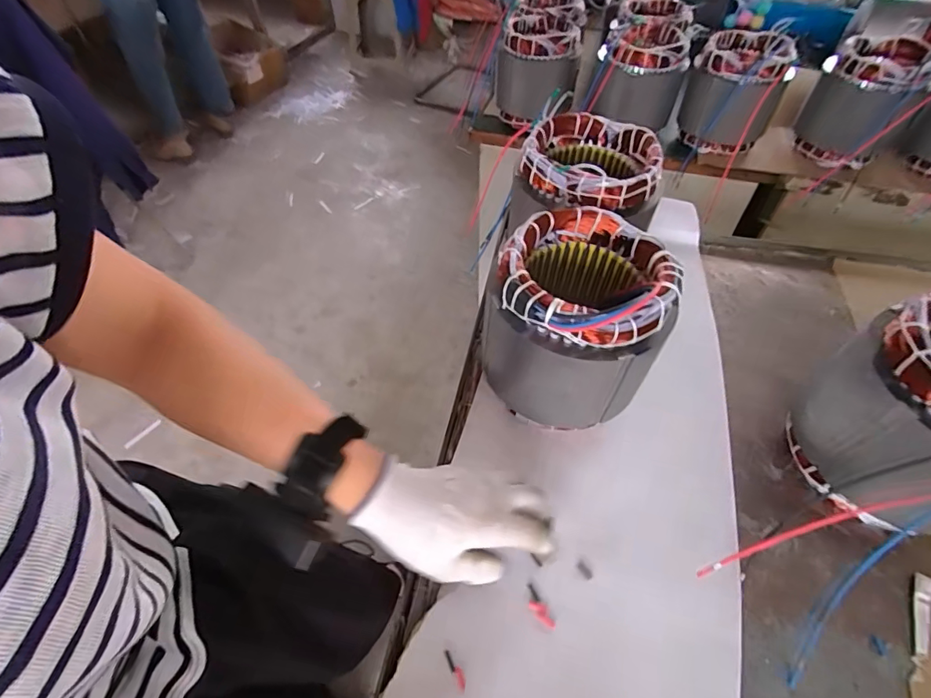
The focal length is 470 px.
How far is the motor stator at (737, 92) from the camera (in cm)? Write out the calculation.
Edges: (728, 29), (728, 155)
Physical span ≈ 23.1 cm
Span in pixels = 155 - 29 = 126 px
Distance from the camera = focal length · physical span / span in pixels = 470 · 23.1 / 126 = 86.2 cm
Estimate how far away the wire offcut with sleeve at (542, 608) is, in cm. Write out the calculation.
Edges: (527, 585), (554, 627)
Physical span ≈ 3.8 cm
Span in pixels = √((554 - 527)² + (627 - 585)²) = 50 px
Distance from the camera = focal length · physical span / span in pixels = 470 · 3.8 / 50 = 35.7 cm
